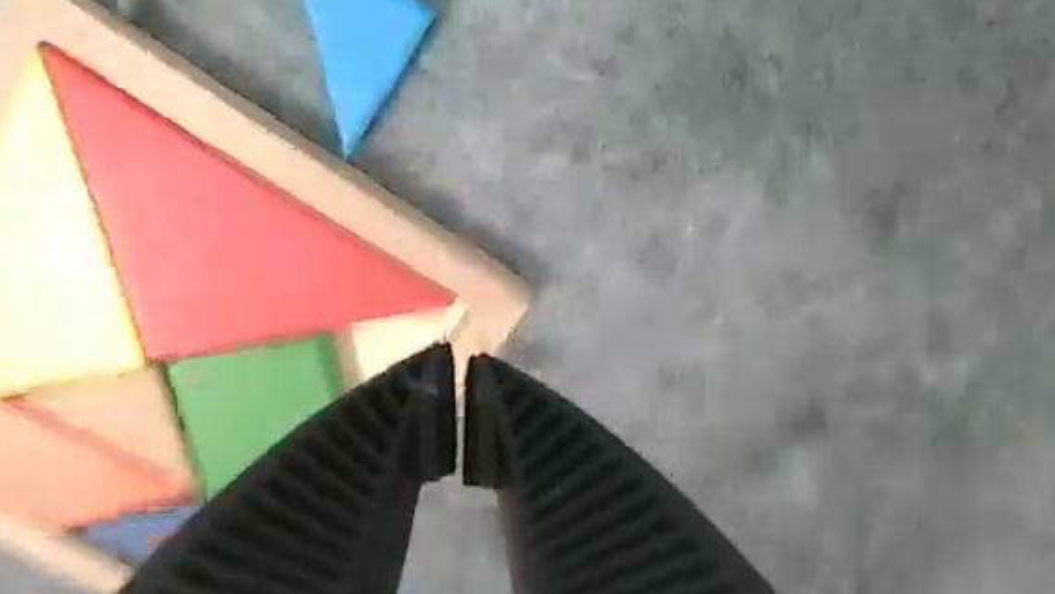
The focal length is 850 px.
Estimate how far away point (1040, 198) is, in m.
0.187
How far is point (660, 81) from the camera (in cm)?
18.2
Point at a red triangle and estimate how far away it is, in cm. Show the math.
Pixel: (226, 264)
Edges: (142, 342), (249, 170)
Size in pixels = sqrt((249 - 142)^2 + (342 - 170)^2) = 203 px
Physical size: about 4.7 cm
Depth = focal length * physical size / size in pixels = 850 * 4.7 / 203 = 19.7 cm
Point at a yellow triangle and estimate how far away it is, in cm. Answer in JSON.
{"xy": [17, 307], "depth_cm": 19.0}
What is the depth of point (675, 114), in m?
0.184
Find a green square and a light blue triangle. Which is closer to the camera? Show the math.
Green square: pixel (247, 396), depth: about 19.5 cm
Light blue triangle: pixel (370, 27), depth: about 16.7 cm
Comparison: 16.7 < 19.5
Closer to the camera: light blue triangle
